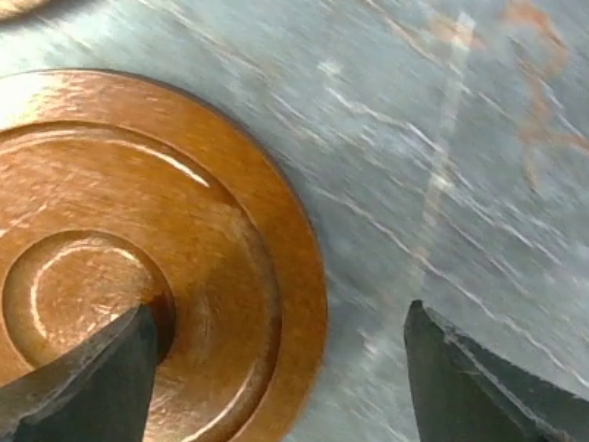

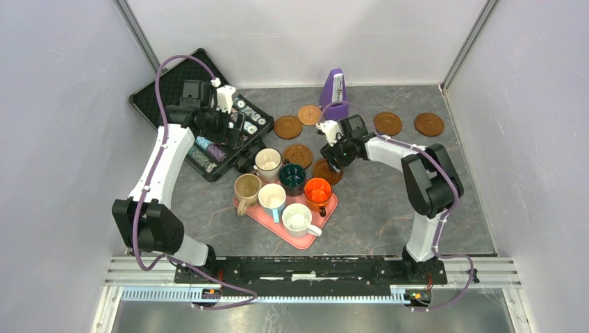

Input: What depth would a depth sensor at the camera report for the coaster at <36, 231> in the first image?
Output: roughly 0.145 m
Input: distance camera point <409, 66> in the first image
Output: roughly 0.141 m
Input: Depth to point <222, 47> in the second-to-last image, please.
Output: roughly 0.140 m
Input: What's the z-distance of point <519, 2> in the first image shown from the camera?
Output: roughly 0.138 m
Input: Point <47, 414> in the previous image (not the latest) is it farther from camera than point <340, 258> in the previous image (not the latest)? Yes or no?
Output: no
